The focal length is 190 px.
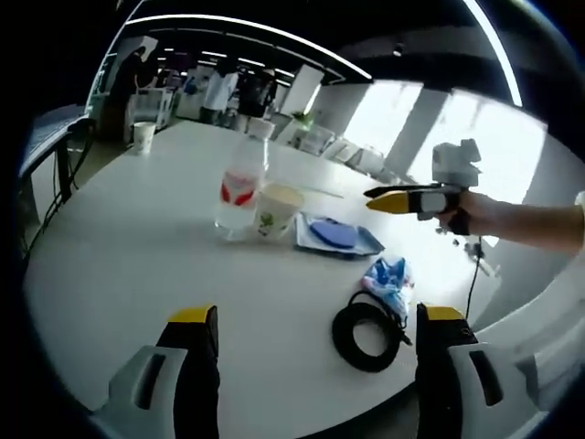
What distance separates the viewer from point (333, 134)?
321.5cm

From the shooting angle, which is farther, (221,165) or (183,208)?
(221,165)

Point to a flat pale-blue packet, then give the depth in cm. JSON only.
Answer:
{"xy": [335, 234], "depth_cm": 40.9}

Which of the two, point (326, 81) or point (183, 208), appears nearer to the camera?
point (183, 208)

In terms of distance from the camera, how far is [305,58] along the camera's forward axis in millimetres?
3745

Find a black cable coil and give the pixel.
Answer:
(366,337)

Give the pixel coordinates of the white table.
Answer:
(137, 256)

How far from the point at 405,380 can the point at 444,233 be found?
120.9cm

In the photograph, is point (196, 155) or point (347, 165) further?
point (347, 165)

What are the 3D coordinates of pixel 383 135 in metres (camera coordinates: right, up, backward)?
(1.386, 1.722, -3.258)

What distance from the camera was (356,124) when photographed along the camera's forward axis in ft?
12.880

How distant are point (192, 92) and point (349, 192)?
16.119 feet

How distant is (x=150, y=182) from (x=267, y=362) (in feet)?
1.271

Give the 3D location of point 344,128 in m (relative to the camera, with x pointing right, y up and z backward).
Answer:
(0.805, 2.368, -4.271)

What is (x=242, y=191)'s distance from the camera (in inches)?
9.21

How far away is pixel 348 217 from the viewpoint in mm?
553

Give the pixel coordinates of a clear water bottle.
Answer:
(241,187)

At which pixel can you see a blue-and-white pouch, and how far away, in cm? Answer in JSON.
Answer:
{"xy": [388, 279], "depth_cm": 35.1}

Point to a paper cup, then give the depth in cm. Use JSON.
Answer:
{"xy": [277, 210], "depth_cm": 27.5}

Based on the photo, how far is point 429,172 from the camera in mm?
2383

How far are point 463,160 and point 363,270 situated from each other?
265 mm

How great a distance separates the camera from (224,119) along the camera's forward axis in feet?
8.144

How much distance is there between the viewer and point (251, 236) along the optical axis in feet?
1.006
